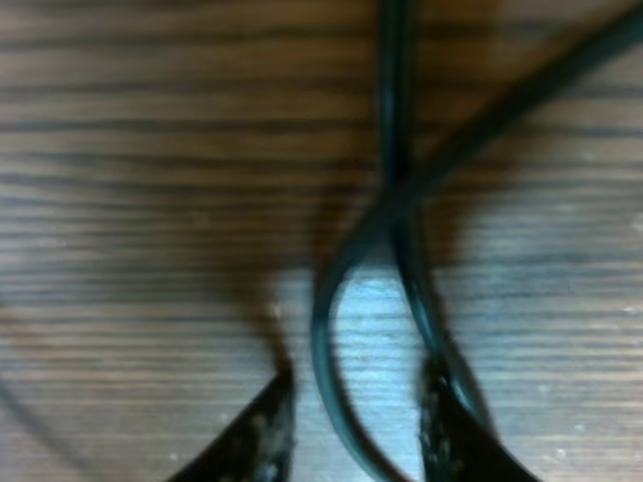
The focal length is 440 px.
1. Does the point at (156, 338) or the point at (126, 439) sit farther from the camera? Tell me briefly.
The point at (126, 439) is the farther one.
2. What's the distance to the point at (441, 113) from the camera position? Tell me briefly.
I'd say 6.0 cm.
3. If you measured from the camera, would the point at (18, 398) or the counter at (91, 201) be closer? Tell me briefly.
The counter at (91, 201), it seems.
